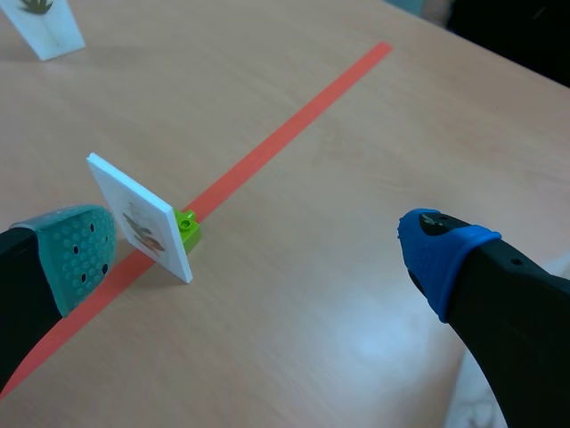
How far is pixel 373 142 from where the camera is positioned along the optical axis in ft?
1.198

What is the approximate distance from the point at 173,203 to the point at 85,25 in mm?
288

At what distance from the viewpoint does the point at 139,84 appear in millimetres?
375

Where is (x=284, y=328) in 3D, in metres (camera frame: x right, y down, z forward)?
(-0.005, 0.087, 0.261)

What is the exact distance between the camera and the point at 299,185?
0.328 meters

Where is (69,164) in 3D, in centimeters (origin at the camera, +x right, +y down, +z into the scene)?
(-20.2, -4.4, 31.4)

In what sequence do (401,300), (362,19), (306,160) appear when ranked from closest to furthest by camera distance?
(401,300) → (306,160) → (362,19)

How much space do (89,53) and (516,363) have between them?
0.475 meters

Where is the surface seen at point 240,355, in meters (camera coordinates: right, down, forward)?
(-0.036, 0.102, 0.249)

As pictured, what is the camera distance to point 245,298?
0.885ft

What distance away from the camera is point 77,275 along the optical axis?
9.3cm

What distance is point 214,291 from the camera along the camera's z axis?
0.270 m

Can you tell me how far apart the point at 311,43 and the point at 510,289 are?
0.435 metres

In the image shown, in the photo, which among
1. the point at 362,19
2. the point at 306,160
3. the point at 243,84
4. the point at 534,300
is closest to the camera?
the point at 534,300

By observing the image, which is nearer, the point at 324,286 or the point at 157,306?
the point at 157,306

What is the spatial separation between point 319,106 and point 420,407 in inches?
11.68

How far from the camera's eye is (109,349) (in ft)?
0.791

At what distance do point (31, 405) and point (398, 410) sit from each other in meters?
0.243

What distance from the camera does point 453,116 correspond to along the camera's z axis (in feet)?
1.307

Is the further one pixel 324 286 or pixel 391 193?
pixel 391 193

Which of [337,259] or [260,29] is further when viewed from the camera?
[260,29]

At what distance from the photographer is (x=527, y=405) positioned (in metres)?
0.069

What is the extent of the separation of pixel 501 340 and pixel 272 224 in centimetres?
23.8
